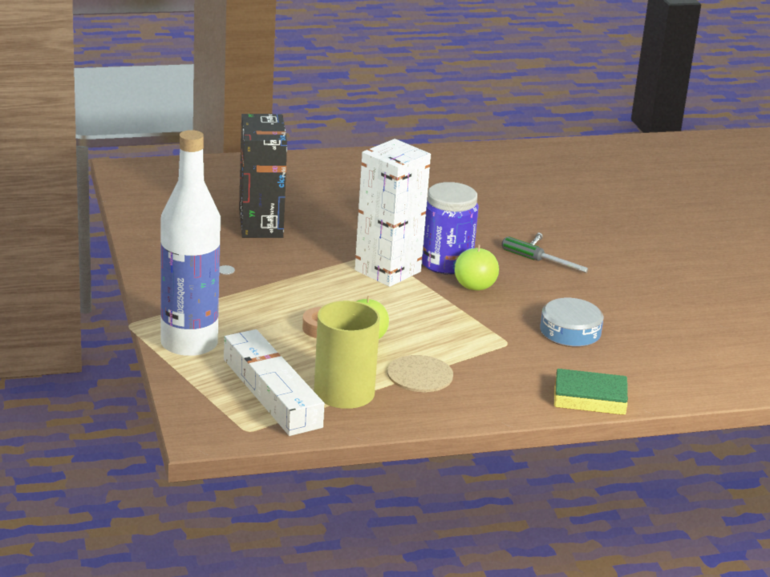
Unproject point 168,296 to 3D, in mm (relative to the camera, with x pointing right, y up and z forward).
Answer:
(-282, -11, 2213)

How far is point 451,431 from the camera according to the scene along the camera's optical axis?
2.128 m

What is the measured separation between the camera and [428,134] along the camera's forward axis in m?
5.100

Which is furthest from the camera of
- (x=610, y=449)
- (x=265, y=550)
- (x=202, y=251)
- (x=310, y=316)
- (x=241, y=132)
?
(x=610, y=449)

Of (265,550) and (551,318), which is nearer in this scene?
(551,318)

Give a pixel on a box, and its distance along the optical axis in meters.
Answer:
(273, 382), 2.130 meters

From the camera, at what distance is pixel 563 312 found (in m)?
2.344

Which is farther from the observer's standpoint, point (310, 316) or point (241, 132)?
point (241, 132)

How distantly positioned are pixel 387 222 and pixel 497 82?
3168mm

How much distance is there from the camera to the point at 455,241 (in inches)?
96.89

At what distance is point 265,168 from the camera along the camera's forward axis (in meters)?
2.501

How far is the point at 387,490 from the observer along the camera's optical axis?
3485 mm

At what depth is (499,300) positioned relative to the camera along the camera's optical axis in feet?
7.989

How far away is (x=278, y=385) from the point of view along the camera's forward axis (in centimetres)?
212.6

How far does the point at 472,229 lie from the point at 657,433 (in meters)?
0.445

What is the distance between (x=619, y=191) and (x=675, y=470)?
1020mm

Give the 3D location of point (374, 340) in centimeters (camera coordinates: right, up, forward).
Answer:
(-1.4, -6.6, 213.1)

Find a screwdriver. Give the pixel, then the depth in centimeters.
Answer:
[536, 253], 253.7 centimeters

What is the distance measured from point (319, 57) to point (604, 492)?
2.480m
